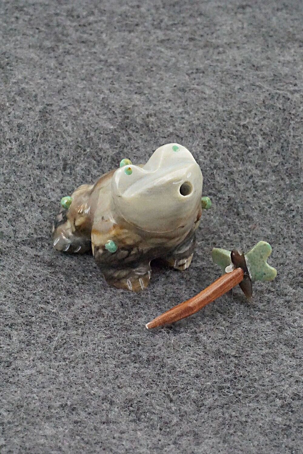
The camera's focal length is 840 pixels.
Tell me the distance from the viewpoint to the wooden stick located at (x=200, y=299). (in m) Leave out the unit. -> 0.241
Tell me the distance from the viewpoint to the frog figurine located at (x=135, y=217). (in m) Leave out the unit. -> 0.239
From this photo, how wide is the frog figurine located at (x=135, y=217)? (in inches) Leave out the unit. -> 1.4
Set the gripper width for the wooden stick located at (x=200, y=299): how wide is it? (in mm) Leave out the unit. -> 4
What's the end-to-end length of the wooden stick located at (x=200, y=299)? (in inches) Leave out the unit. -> 1.3
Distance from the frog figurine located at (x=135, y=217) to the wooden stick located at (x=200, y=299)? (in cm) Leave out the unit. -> 3.0
